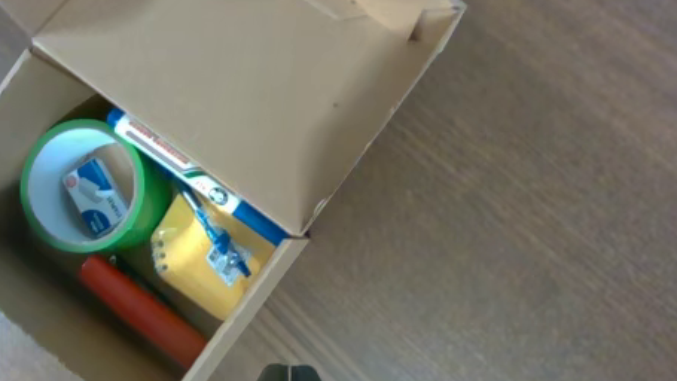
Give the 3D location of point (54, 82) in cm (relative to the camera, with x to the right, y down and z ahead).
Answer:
(-18.2, -6.9, 29.4)

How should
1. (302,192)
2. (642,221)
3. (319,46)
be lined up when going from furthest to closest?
(642,221), (319,46), (302,192)

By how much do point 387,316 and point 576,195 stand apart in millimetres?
154

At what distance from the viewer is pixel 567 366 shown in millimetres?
336

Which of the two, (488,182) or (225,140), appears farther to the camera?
(488,182)

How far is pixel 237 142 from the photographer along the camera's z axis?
10.24 inches

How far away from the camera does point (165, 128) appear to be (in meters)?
0.260

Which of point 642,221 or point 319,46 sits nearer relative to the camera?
point 319,46

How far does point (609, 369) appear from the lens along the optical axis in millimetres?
336

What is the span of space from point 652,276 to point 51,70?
41.3 cm

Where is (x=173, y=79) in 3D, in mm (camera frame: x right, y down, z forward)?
(-93, -62, 266)

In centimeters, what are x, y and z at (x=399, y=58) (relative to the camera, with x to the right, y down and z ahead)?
(3.3, -7.3, 27.5)

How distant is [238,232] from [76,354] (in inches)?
4.87

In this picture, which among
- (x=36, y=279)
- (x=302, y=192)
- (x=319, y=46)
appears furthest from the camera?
(x=36, y=279)

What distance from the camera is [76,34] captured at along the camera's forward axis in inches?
10.54

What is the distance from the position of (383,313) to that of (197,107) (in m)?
0.190

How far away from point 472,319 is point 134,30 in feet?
0.939

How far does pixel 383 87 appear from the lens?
0.885 ft

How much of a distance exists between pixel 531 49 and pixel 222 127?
0.755 feet

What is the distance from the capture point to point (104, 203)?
13.38 inches

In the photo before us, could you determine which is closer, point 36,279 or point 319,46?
point 319,46

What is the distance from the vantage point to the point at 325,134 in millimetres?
264

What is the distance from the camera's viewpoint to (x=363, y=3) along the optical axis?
0.281 m
